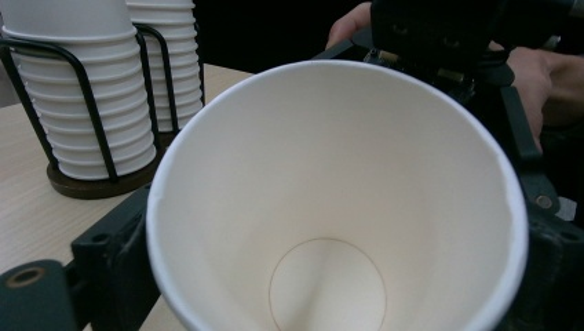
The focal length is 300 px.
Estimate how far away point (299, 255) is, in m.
0.124
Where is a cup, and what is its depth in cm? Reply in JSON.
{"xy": [331, 207], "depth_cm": 11.4}
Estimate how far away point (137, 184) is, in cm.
28.0
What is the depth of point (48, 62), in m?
0.214
